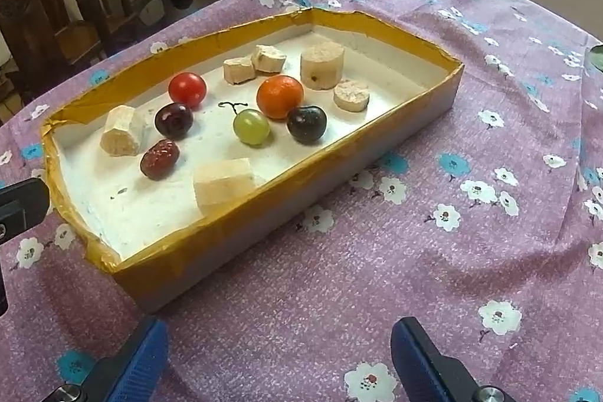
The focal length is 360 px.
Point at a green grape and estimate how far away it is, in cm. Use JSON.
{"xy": [251, 127], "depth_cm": 24.3}
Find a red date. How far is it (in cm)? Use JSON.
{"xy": [159, 159], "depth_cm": 23.3}
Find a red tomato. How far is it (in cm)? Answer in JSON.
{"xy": [187, 88], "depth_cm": 26.8}
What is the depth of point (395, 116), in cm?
20.6
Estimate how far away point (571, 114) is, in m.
0.253
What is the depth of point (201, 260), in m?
0.172
